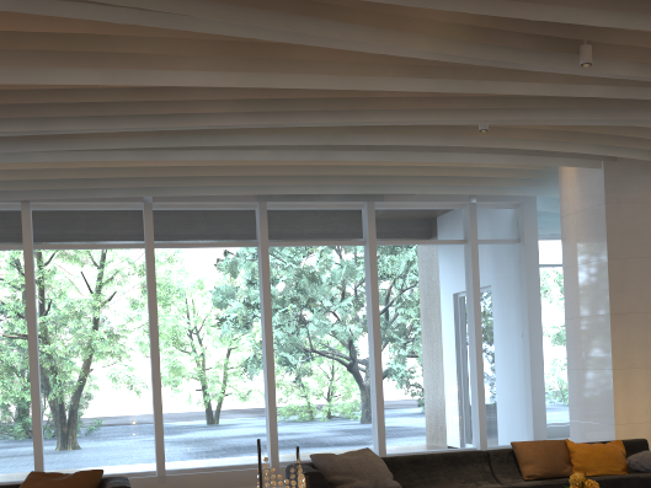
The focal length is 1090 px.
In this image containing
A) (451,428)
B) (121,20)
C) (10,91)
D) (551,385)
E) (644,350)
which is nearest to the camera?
(121,20)

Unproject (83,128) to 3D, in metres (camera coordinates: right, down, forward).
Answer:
(-1.99, -0.93, 9.49)

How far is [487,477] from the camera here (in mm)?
9672

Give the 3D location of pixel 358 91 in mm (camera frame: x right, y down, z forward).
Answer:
(287, -1257, 9309)

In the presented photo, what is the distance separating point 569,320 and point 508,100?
4.43 metres

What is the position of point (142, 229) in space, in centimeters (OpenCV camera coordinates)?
(-221, -16, 1374)

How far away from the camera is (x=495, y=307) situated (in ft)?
47.7

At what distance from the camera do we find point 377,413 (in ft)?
45.3

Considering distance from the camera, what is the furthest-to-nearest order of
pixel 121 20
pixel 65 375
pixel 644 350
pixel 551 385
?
pixel 551 385 > pixel 65 375 > pixel 644 350 > pixel 121 20

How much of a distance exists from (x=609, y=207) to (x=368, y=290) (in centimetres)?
346

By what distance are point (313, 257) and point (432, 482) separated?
5.08m

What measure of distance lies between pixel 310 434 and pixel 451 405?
192 centimetres

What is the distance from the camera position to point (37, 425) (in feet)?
42.7

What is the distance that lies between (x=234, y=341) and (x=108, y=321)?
152 centimetres

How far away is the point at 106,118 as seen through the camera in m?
9.50

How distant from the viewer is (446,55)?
7.65m

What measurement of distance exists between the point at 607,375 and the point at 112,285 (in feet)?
19.7

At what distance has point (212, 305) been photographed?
13.8 meters

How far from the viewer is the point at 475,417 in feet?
46.6

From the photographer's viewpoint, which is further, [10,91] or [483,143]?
[483,143]

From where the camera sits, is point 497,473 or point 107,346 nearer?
point 497,473

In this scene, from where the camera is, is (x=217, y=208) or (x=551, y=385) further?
(x=551, y=385)

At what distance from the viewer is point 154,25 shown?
6.79 meters
